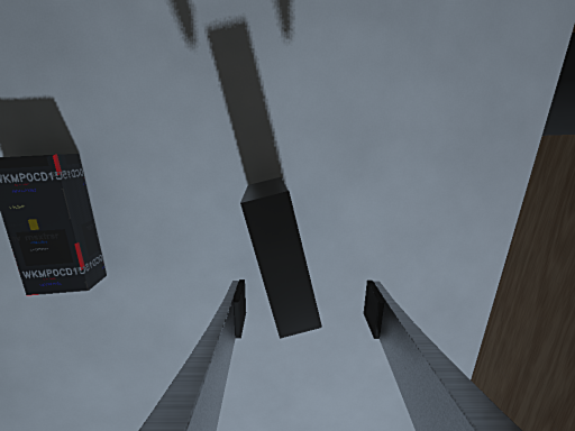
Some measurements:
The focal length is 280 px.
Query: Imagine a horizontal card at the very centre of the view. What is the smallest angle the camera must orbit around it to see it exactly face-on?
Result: approximately 15 degrees
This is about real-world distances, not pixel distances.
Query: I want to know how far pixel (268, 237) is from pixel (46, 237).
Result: approximately 14.4 cm
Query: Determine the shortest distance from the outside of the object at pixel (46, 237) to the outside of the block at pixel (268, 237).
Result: approximately 10.9 cm
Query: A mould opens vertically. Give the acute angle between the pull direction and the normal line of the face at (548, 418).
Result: approximately 90 degrees
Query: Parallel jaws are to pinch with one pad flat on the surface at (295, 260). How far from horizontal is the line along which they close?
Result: approximately 90 degrees
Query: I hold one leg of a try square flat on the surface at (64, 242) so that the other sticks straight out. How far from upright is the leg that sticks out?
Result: approximately 0 degrees
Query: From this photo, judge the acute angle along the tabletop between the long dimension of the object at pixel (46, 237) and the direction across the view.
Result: approximately 87 degrees
